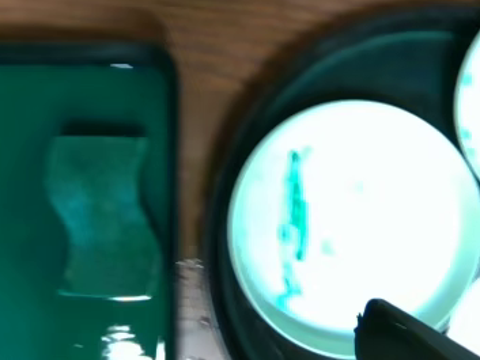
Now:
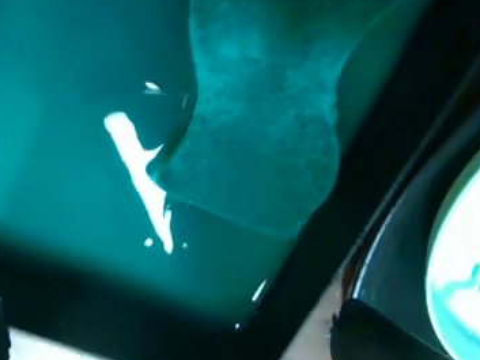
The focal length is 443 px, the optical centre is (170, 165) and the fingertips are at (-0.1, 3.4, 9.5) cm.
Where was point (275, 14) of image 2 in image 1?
[86, 179]
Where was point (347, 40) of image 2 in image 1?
[125, 177]
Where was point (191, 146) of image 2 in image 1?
[74, 262]
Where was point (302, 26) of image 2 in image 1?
[98, 179]
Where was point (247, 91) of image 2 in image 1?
[89, 221]
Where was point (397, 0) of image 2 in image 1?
[137, 153]
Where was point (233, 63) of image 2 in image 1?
[77, 209]
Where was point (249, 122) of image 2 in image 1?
[98, 238]
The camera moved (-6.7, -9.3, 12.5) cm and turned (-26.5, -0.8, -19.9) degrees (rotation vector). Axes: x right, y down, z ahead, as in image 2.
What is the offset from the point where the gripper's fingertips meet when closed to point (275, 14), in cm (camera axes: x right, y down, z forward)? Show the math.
In image 1: (86, 179)
Lens distortion: small
Without the rotation = (86, 179) rotated by (26.5, 0.8, 19.9) degrees = (122, -68)
Shift in x = 122 - 275 = -153 px
Pixels from centre = 122 - 170 = -48 px
Depth = (focal length * move right - pixels from centre * move ahead) / shift = (443 * (-6.7) - (-48) * 12.5) / (-153) = (-2968.1 - (-600)) / (-153) = -2368.1 / (-153) = 15.5 cm
Right of the camera = (x - centre x) * depth / focal length = (275 - 170) * 15.5 / 443 = 3.7 cm
Down from the camera = (y - centre y) * depth / focal length = (14 - 165) * 15.5 / 443 = -5.3 cm
From the fingertips = (right, down, depth) - fingertips = (3.7, -5.3, 15.5) - (-0.1, 3.4, 9.5) = (3.8, -8.7, 6.0) cm
Between the fingers? no
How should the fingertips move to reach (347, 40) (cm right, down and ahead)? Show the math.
In image 1: (125, 177)
Lens distortion: small
Without the rotation = (125, 177) rotated by (26.5, 0.8, 19.9) degrees = (164, -54)
Shift in x = 164 - 347 = -183 px
Pixels from centre = 164 - 170 = -6 px
Depth = (focal length * move right - pixels from centre * move ahead) / shift = (443 * (-6.7) - (-6) * 12.5) / (-183) = (-2968.1 - (-75)) / (-183) = -2893.1 / (-183) = 15.8 cm
Right of the camera = (x - centre x) * depth / focal length = (347 - 170) * 15.8 / 443 = 6.3 cm
Down from the camera = (y - centre y) * depth / focal length = (40 - 165) * 15.8 / 443 = -4.5 cm
From the fingertips = (right, down, depth) - fingertips = (6.3, -4.5, 15.8) - (-0.1, 3.4, 9.5) = (6.4, -7.9, 6.3) cm
Between the fingers? no
